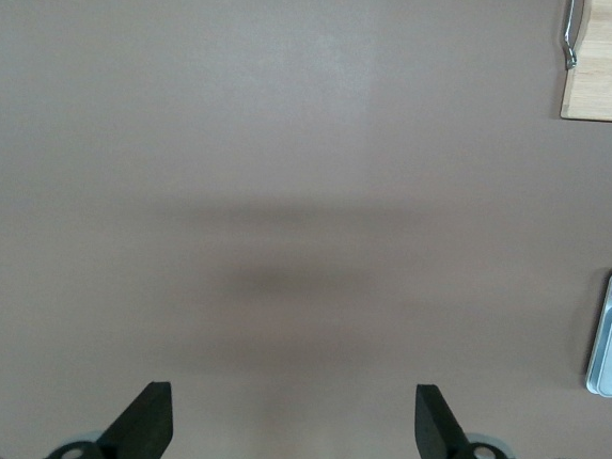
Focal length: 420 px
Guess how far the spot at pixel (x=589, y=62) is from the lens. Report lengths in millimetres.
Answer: 503 millimetres.
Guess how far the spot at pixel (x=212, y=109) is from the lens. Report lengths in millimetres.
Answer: 520 millimetres.
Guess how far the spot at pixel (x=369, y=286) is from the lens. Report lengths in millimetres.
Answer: 581 millimetres.
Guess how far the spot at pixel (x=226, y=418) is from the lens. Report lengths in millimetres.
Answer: 633 millimetres.
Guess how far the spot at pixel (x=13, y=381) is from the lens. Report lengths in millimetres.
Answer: 612 millimetres.
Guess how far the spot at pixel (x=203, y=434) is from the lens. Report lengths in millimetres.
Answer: 639 millimetres.
